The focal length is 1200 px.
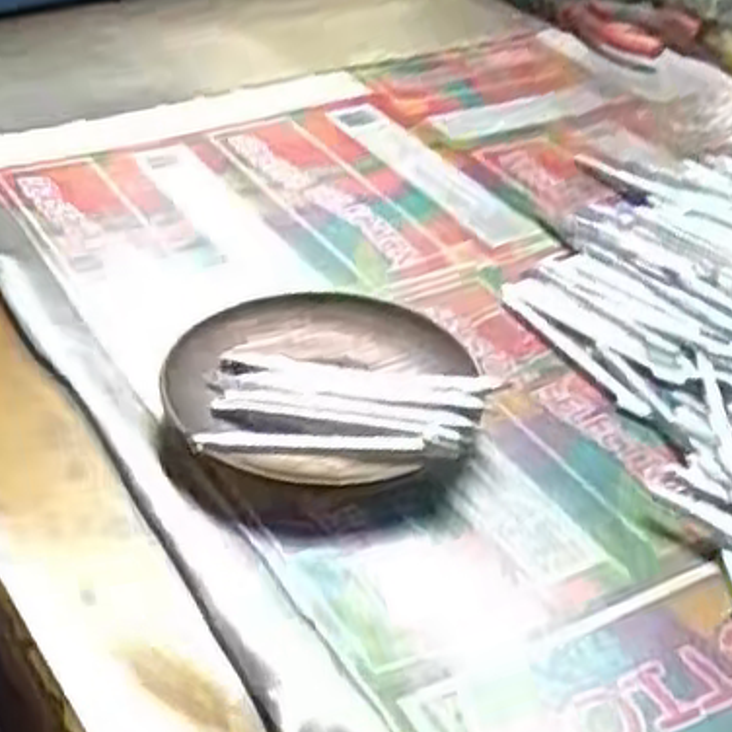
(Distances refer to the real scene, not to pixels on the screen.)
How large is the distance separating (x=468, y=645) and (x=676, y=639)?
67 millimetres

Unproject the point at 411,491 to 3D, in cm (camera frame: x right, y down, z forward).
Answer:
(1.6, 4.3, 41.0)

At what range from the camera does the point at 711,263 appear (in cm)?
50.8

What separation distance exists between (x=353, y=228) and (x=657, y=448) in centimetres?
18.5

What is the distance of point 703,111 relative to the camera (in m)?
0.681

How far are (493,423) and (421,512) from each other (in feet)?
0.152

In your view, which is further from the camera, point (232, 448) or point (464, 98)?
point (464, 98)

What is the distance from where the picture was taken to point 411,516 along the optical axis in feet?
1.332

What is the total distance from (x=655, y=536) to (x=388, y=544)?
3.64 inches

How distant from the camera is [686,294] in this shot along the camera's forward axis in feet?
1.646

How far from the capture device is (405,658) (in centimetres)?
35.9

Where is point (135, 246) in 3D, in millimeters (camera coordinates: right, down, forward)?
(-107, -55, 552)

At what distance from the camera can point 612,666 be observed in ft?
1.195

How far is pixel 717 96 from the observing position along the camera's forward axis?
0.685 m

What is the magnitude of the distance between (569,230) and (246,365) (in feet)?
0.573

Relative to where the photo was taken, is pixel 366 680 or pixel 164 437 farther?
pixel 164 437

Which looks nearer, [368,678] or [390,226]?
[368,678]

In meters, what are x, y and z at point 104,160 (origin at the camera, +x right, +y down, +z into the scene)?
(-0.133, -0.104, 0.605)

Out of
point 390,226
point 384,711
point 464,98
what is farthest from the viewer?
point 464,98

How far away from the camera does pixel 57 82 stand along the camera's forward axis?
0.688 meters

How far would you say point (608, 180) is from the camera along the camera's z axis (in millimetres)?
594

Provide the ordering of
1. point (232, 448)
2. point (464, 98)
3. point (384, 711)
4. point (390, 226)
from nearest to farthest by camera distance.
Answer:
point (384, 711), point (232, 448), point (390, 226), point (464, 98)

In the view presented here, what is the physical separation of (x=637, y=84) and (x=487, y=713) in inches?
18.43
